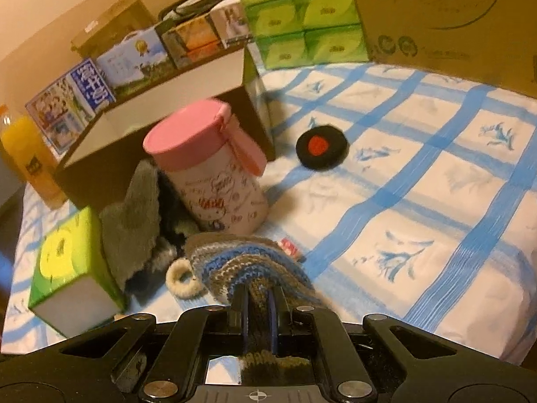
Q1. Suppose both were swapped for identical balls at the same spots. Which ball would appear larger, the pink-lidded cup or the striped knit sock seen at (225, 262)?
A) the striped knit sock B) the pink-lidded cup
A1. A) the striped knit sock

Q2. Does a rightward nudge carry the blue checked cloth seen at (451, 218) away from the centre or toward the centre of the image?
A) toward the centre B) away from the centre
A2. B) away from the centre

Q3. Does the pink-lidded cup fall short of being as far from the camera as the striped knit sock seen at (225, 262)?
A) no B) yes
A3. A) no

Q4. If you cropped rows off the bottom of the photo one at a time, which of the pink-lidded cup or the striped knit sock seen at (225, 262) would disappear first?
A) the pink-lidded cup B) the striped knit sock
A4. B) the striped knit sock

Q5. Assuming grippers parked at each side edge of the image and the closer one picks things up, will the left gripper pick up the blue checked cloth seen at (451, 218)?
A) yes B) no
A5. B) no

